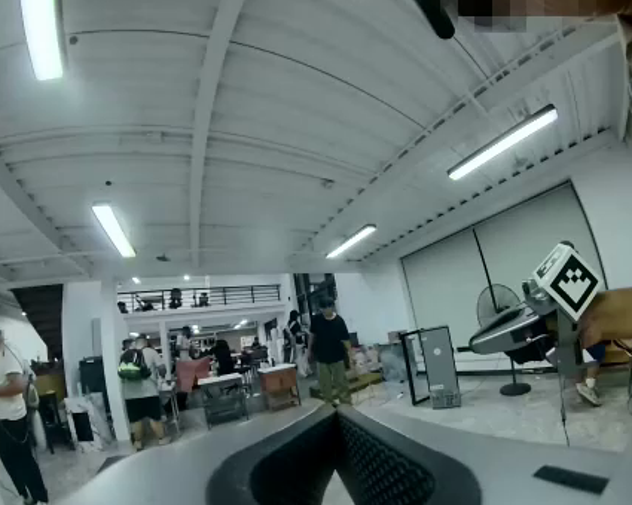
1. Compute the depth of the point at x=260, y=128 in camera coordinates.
1.78 meters
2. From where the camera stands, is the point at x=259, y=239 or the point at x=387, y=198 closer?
the point at x=387, y=198
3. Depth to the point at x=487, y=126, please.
1.81 meters
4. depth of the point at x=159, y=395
2.61 meters
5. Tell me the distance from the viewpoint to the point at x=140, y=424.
2.10 meters
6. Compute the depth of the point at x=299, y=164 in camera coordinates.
2.27 meters
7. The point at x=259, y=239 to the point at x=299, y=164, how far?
1.80 meters
